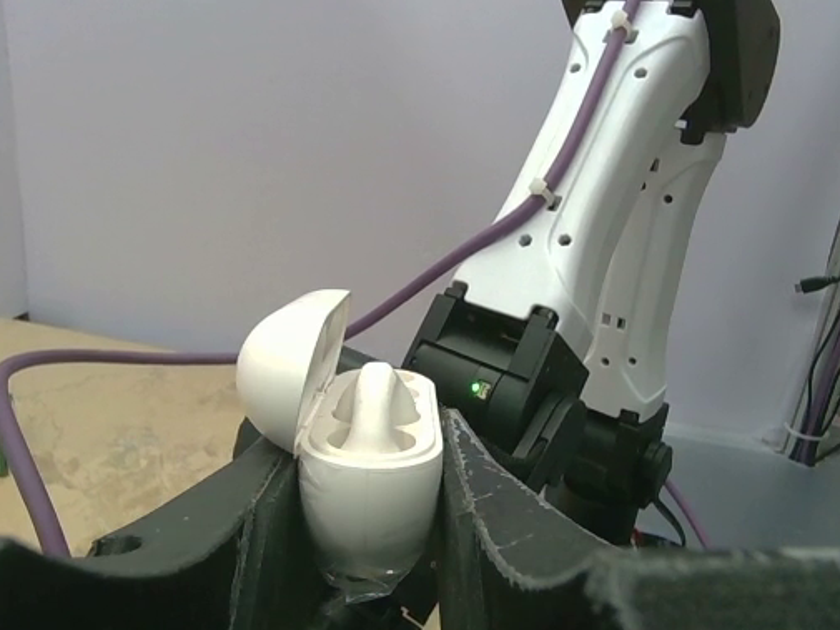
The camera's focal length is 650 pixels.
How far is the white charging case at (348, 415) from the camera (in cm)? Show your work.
Actual span ≈ 4.9 cm
Edges: (292, 303), (418, 557)
Span in pixels = √((418 − 292)² + (557 − 303)²) = 284 px
Depth = focal length × actual span ÷ span in pixels = 650 × 4.9 ÷ 284 = 11.2 cm
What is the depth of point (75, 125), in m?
0.84
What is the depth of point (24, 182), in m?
0.88
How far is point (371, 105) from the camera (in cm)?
74.5
